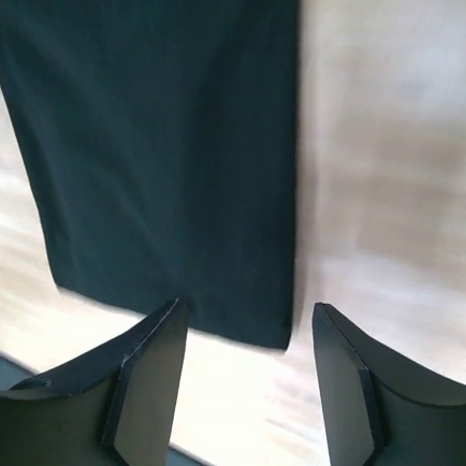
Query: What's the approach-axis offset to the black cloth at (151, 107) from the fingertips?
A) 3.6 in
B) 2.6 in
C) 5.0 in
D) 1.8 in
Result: A
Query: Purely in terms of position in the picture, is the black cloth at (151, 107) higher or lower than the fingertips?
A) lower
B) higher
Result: B
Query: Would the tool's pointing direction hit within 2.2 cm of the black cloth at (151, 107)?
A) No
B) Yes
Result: A
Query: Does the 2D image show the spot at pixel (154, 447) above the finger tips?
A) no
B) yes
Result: A
